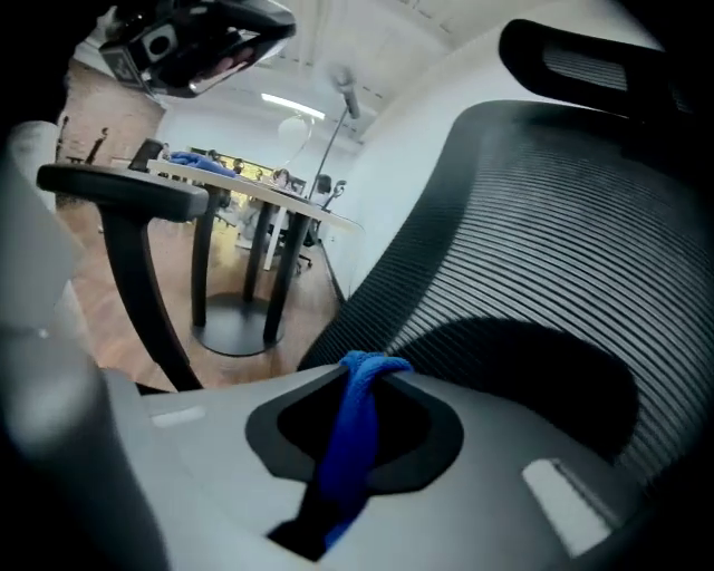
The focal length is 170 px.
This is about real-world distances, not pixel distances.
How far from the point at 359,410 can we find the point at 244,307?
1.239m

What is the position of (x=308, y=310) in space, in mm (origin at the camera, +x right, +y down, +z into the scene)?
(-430, 250, 1377)

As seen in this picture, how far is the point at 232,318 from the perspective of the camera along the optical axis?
891mm

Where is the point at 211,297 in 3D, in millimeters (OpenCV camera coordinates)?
(-1024, 112, 944)

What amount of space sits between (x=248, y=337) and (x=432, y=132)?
1920mm

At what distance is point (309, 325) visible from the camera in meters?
1.214

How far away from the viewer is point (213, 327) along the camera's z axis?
0.763 m

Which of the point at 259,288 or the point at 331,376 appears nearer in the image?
the point at 331,376

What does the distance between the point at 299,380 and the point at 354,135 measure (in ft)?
14.108

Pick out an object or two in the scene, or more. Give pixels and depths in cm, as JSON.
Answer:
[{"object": "blue cloth", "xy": [354, 428], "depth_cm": 8.2}]

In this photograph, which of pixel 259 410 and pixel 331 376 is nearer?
pixel 259 410

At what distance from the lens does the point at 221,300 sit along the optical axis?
0.967 m

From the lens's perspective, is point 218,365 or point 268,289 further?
point 268,289

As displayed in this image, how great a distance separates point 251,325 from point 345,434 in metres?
1.088

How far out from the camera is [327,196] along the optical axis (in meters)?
1.786

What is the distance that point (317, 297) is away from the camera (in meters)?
1.649

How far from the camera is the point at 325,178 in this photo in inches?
68.90

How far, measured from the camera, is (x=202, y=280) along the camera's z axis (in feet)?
1.989
